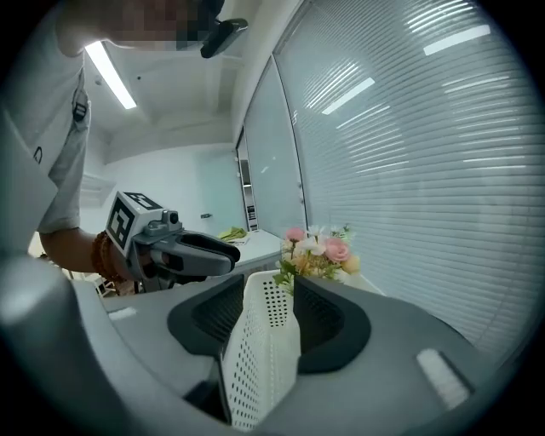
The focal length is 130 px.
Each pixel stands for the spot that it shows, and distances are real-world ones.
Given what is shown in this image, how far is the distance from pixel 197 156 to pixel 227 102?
1468 millimetres

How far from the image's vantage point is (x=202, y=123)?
240.6cm

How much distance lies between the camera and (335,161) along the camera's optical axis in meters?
0.515

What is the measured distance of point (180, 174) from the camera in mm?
2334

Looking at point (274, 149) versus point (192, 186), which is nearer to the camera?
point (274, 149)

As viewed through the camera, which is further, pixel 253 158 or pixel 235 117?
pixel 235 117

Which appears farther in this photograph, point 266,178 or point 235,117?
point 235,117

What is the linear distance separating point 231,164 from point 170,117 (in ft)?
6.517

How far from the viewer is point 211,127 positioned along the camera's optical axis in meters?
2.490

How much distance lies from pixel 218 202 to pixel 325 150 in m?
2.524

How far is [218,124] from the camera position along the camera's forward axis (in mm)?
2540

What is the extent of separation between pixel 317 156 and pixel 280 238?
772mm

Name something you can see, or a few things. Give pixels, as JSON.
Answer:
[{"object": "basket wall", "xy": [262, 340]}, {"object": "flowers", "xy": [320, 249]}]

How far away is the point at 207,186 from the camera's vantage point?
100.12 inches

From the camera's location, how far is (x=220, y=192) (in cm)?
265.4

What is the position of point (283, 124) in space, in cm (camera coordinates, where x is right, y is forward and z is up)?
(8.3, 81.2, 65.1)

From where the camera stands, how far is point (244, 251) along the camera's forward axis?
921mm

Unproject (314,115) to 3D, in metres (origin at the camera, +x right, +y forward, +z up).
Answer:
(0.222, 0.547, 0.515)
